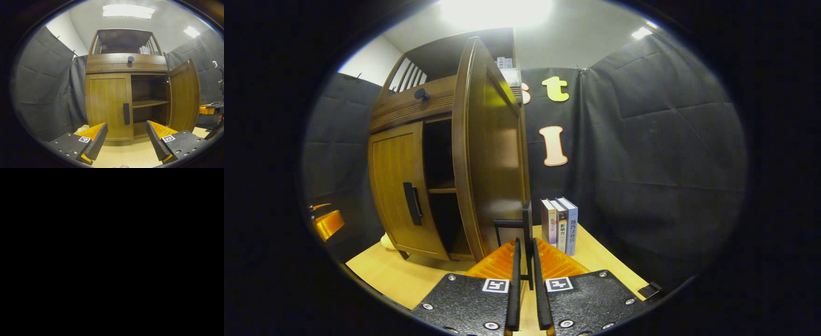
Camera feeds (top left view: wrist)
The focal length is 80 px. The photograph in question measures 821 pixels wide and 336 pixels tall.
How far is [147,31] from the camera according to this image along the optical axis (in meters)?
0.581

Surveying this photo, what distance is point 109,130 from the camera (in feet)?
1.726

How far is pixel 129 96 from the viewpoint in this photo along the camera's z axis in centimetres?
59.1

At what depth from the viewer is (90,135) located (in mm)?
87
